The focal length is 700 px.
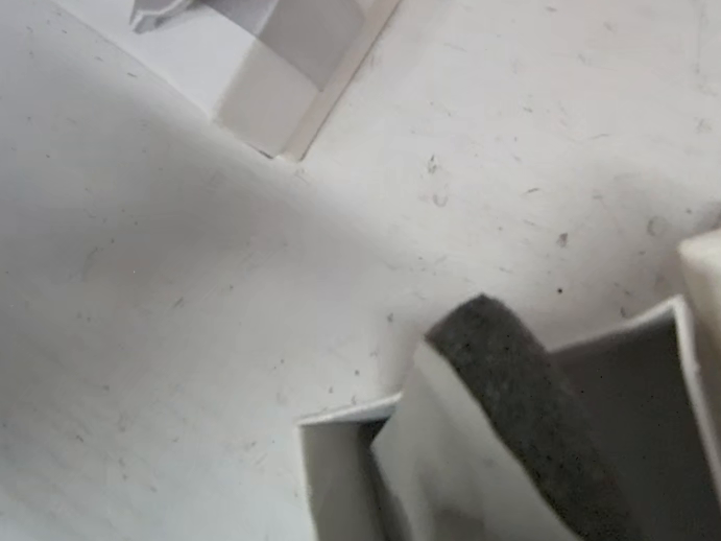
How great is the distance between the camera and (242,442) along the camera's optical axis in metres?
0.177

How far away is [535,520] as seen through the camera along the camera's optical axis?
3.34 inches

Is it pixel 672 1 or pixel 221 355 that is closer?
pixel 672 1

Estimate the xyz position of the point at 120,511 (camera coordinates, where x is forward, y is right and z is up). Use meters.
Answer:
(0.190, -0.054, -0.053)

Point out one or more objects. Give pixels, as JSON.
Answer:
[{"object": "lift-off lid jewelry box", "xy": [341, 522]}]

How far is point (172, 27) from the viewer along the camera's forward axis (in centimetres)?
15.9

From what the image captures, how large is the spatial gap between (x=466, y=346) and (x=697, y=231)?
7.1cm

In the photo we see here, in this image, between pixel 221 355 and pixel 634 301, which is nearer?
pixel 634 301

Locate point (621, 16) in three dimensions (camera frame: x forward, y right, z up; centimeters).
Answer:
(15.0, 6.0, 5.5)

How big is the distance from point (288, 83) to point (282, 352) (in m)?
0.059

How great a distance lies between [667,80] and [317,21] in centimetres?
7.9

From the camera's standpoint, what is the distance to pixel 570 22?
0.510 feet

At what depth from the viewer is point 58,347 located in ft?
0.688

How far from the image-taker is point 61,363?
0.208m

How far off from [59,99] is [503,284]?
0.490 ft

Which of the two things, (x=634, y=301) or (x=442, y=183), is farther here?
(x=442, y=183)

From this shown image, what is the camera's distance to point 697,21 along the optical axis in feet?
0.463

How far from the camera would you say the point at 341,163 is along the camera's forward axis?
0.585ft
